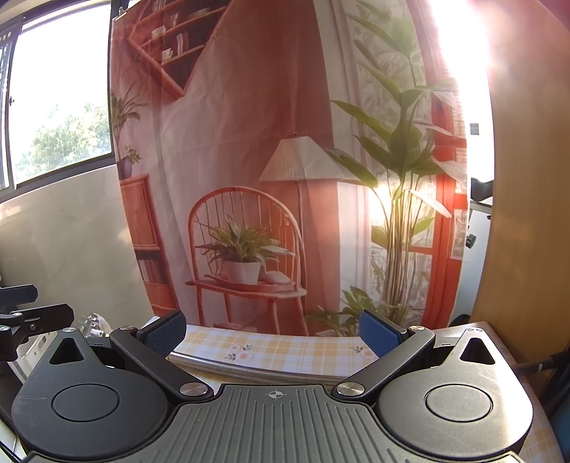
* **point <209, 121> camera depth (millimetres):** 737
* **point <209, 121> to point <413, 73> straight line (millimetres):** 610
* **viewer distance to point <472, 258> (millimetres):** 745
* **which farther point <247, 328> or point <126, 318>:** point <126, 318>
